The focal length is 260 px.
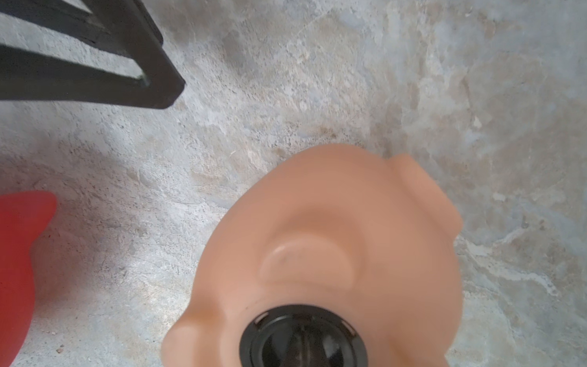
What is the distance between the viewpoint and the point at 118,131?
0.171 meters

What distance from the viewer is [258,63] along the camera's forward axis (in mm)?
173

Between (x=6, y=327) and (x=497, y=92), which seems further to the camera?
(x=497, y=92)

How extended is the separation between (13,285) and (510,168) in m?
0.315

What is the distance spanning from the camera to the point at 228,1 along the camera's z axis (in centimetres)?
16.8

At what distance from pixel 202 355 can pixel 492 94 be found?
0.231 meters

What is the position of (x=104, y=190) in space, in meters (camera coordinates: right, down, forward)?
(-0.121, 0.004, 0.173)

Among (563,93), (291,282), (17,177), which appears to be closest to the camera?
(291,282)

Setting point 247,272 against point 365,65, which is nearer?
point 247,272

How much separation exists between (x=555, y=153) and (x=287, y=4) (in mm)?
223

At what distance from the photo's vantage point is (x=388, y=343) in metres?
0.089

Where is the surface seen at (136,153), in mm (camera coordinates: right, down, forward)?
(-100, -18, 173)

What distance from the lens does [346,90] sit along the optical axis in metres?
0.179

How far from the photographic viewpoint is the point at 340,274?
0.270 feet

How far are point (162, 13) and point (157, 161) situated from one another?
0.084 metres

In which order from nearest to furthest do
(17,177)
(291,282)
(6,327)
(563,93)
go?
(291,282) → (6,327) → (17,177) → (563,93)

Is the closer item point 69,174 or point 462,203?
point 69,174

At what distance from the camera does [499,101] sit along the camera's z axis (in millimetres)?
189

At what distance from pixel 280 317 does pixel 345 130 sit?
12.7 centimetres

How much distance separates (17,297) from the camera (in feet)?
0.453

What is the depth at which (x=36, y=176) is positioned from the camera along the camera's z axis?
17.0 cm

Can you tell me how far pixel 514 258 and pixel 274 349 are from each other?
0.212m

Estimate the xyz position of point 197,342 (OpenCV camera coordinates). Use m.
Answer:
(-0.033, 0.050, 0.090)
